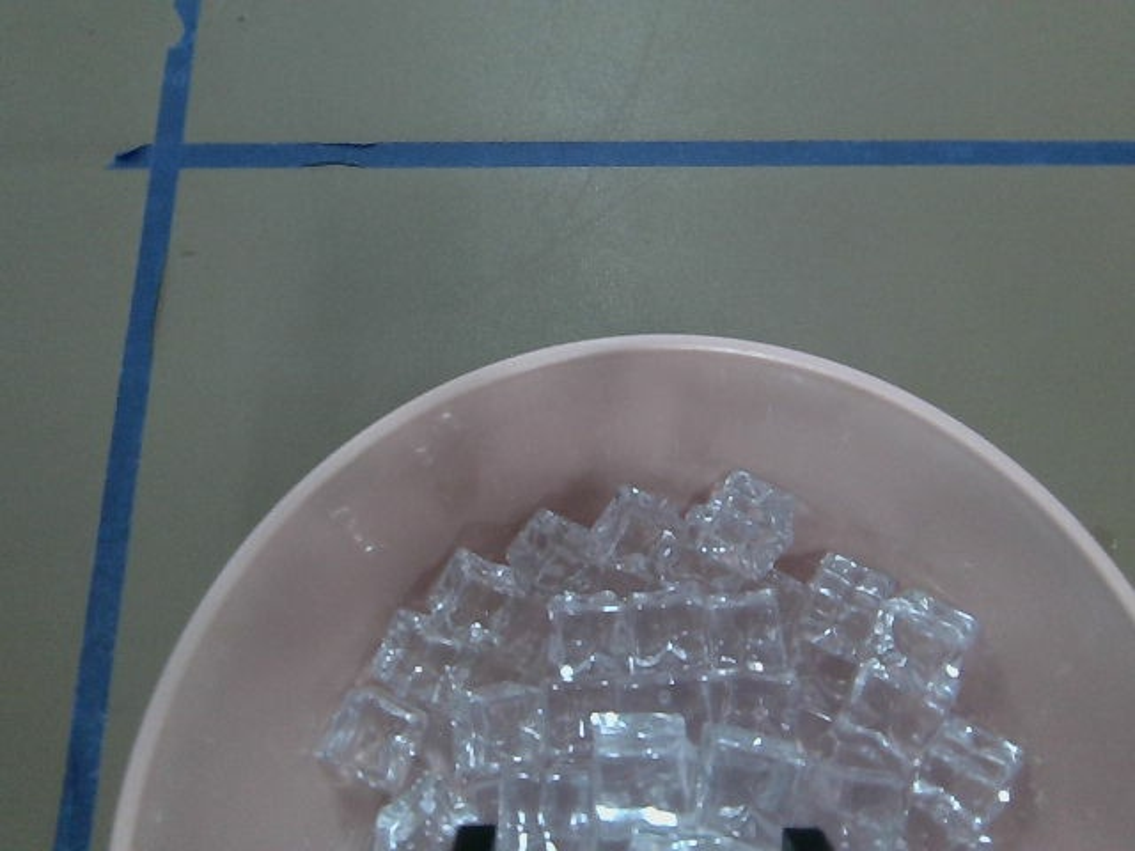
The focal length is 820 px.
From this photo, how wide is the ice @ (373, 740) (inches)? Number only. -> 0.9
